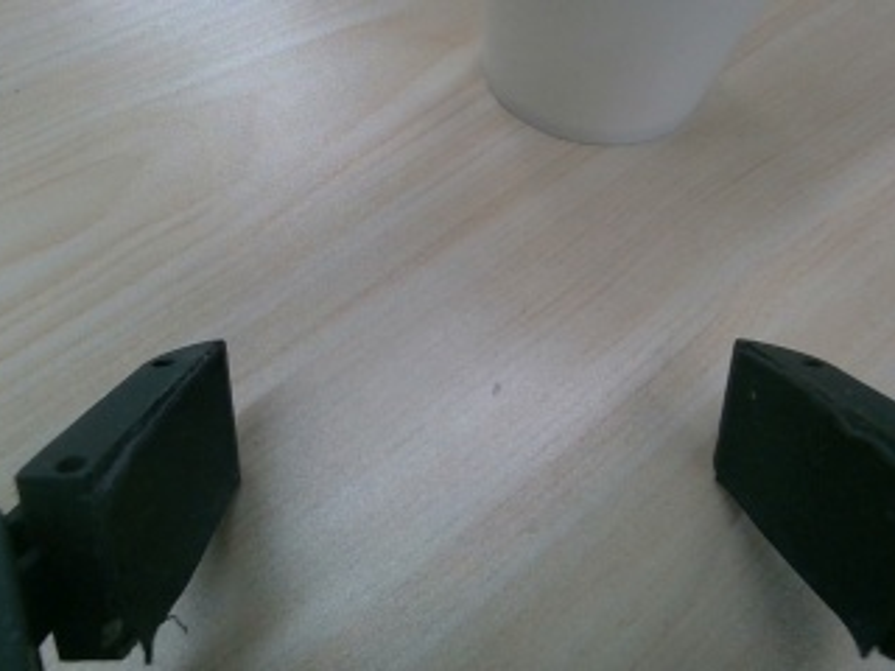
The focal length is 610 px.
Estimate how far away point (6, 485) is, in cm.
10.5
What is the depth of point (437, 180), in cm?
13.8
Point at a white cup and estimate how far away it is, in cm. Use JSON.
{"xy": [613, 65], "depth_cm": 12.6}
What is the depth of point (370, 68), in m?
0.157
